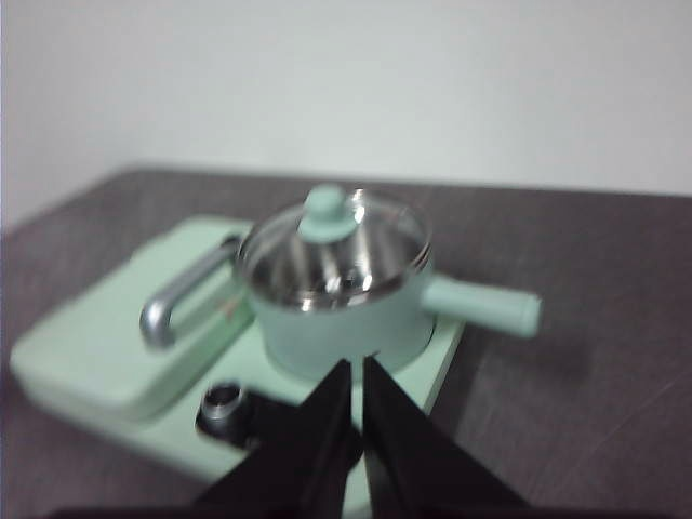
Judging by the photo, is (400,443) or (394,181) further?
(394,181)

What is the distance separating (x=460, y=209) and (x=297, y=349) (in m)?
0.407

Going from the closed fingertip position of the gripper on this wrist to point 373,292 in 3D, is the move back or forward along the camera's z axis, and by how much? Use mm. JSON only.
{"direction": "forward", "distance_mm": 212}

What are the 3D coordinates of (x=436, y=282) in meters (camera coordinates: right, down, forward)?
(0.062, 0.019, 0.371)

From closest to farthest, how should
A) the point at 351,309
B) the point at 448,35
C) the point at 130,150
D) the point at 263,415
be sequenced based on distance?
the point at 351,309 → the point at 263,415 → the point at 448,35 → the point at 130,150

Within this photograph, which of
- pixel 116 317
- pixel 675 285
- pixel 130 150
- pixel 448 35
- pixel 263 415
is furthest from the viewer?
pixel 130 150

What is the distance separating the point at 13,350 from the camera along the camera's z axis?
429 mm

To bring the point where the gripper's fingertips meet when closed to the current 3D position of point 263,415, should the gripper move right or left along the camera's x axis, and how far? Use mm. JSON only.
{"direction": "left", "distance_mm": 69}

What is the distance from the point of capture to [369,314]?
341 millimetres

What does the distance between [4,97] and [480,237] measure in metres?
1.225

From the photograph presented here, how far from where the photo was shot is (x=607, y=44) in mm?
592

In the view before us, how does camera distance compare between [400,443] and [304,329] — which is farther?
[304,329]

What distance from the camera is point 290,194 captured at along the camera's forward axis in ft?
2.716

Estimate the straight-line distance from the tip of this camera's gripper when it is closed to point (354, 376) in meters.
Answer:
0.257

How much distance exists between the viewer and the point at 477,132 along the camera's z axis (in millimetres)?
722

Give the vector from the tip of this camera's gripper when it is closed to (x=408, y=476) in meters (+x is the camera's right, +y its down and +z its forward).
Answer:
(0.007, 0.003, -0.051)

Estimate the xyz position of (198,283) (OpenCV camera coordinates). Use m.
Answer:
(-0.133, 0.022, 0.416)

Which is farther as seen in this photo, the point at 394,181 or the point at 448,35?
the point at 394,181

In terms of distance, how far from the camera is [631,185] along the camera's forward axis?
2.184ft

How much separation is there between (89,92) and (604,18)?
38.90 inches

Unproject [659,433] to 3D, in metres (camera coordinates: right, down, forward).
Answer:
(0.230, 0.132, 0.370)

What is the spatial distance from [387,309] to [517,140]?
46.1 centimetres

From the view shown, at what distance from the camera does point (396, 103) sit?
0.754 meters

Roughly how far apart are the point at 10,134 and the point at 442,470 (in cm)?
155.4

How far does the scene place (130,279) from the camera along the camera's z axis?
0.500 metres

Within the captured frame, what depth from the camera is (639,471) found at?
0.347m

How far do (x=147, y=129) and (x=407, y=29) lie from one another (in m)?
0.615
